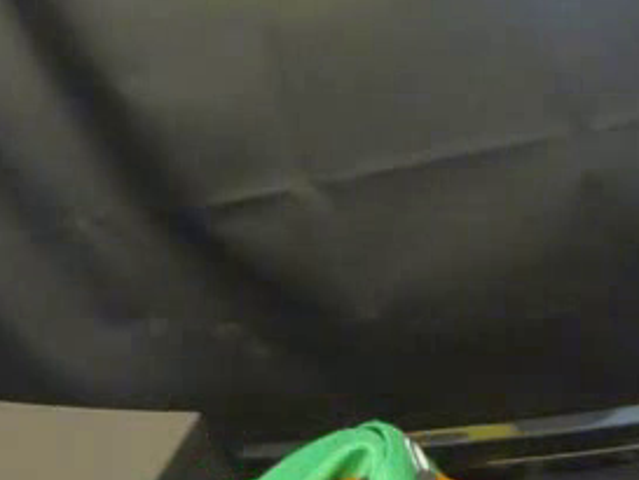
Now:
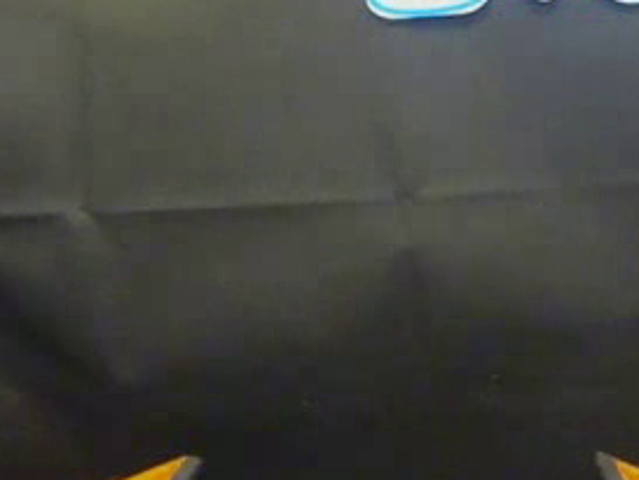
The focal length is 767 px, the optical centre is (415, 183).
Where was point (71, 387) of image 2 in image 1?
[314, 333]
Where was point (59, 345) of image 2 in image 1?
[310, 295]
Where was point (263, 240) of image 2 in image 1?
[473, 182]
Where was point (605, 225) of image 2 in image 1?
out of view
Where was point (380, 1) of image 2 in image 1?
out of view
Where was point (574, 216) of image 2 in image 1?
out of view
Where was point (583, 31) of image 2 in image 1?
out of view
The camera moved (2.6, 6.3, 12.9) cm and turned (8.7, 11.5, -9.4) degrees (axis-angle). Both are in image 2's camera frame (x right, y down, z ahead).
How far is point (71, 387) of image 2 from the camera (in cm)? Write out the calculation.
In image 1: (314, 333)
Lens distortion: too large to triangulate
Depth by eye: about 73.9 cm
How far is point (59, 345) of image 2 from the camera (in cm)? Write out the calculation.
In image 1: (310, 295)
Lens distortion: too large to triangulate
Depth by eye: about 73.1 cm
